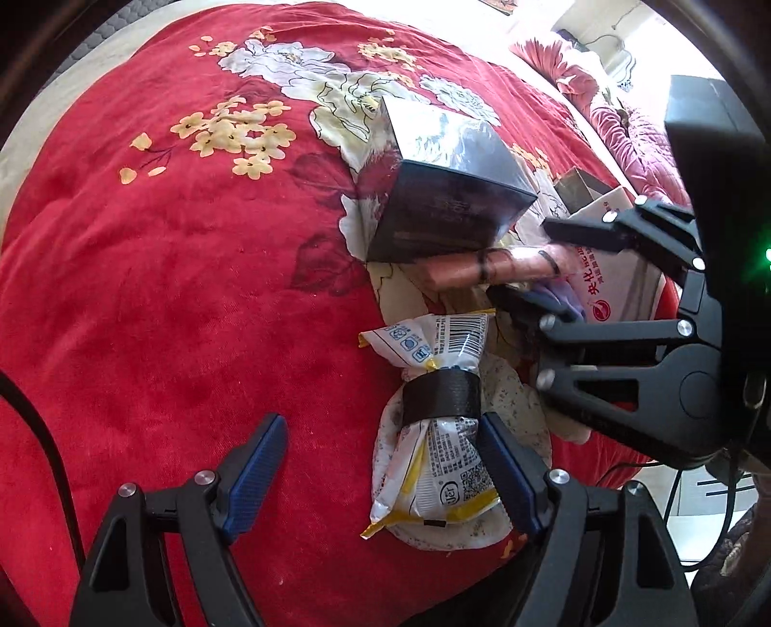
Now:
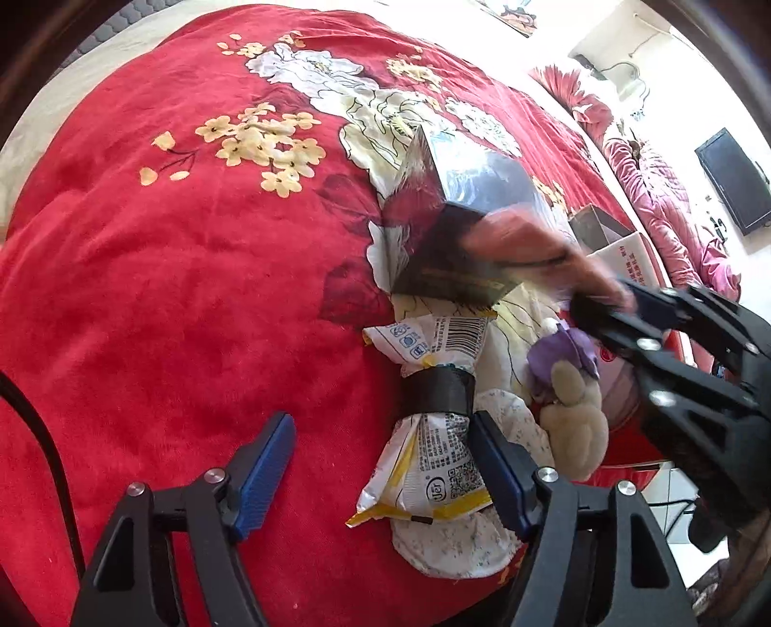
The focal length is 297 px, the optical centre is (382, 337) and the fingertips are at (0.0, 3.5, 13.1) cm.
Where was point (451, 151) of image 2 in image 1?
[409, 116]
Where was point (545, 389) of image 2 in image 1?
[534, 348]
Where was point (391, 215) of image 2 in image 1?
[363, 187]
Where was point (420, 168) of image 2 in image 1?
[383, 136]
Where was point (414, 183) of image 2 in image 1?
[378, 151]
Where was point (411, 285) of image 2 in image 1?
[386, 252]
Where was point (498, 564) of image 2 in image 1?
[497, 533]
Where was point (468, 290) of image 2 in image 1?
[445, 250]
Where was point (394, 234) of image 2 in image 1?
[367, 204]
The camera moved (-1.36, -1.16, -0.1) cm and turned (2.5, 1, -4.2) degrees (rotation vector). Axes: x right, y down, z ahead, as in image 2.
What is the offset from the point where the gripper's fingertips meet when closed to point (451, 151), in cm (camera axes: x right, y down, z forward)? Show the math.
In image 1: (409, 116)
Lens distortion: noticeable, but triangulation still works here
Corrected for the turn = (409, 116) rotated by (-2.5, -1, 4.2) degrees = (418, 138)
Parallax in x = 418 - 451 = -33 px
Pixels from centre = 418 - 382 = 36 px
Depth = (focal length × move right - pixels from centre × move ahead) / parallax = (297 × (-1.36) - 36 × (-0.1)) / (-33) = (-403.92 - (-3.6)) / (-33) = -400.32 / (-33) = 12.1 cm
Right of the camera ≈ 3.3 cm
Down from the camera ≈ -9.1 cm
Offset = (right, down, depth) - fingertips = (3.3, -9.1, 12.1) - (0.0, 3.5, 13.1) = (3.3, -12.6, -1.0) cm
Between the fingers? no
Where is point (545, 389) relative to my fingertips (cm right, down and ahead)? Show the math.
In image 1: (534, 348)
Lens distortion: too large to triangulate
Estimated depth ≈ 16.5 cm
Right of the camera ≈ 10.3 cm
Down from the camera ≈ 3.3 cm
Offset = (right, down, depth) - fingertips = (10.3, 3.3, 16.5) - (0.0, 3.5, 13.1) = (10.3, -0.2, 3.4) cm
Between the fingers? no
